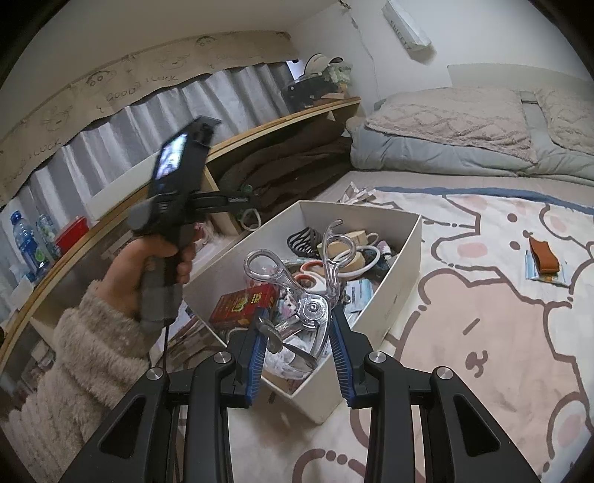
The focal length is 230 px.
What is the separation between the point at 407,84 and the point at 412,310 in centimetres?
118.6

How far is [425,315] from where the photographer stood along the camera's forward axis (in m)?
0.280

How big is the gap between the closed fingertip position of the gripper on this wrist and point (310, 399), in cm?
10.1

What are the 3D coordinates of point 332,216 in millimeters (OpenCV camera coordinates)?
(64, -78, 439)

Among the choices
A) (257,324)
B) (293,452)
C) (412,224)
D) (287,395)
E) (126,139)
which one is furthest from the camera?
(126,139)

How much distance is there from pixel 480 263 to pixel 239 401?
16.03 inches

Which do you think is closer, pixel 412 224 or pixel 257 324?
pixel 257 324

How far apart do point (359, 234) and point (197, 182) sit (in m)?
0.277

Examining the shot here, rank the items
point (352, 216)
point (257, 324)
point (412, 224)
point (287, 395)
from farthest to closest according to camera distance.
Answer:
point (352, 216) → point (412, 224) → point (287, 395) → point (257, 324)

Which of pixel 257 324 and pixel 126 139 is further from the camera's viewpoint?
pixel 126 139

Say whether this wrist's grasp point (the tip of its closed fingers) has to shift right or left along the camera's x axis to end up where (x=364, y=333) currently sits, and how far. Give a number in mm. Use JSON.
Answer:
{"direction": "right", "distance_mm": 65}

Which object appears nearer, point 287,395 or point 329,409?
point 287,395

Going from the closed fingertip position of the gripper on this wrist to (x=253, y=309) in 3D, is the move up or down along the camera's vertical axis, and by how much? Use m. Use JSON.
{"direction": "down", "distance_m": 0.030}

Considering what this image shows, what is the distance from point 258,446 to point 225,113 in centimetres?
114.5

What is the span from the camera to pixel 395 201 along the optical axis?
21.97 inches

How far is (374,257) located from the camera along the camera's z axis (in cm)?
32.6

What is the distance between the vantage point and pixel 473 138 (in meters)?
0.540

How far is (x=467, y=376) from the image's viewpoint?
181 mm

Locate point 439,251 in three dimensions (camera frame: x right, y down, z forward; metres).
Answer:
(0.263, -0.009, 0.373)

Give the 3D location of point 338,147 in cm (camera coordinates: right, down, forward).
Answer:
(15.1, -42.1, 81.1)

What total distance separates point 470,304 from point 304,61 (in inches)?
60.96

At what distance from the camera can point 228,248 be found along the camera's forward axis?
0.678 m

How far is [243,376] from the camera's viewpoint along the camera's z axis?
0.071m

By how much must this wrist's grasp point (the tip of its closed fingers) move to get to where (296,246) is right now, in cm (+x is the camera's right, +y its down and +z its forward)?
(-0.6, -5.4, 30.2)

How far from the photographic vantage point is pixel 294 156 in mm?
697

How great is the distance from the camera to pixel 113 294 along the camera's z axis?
0.550ft

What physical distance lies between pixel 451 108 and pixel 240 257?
0.920m
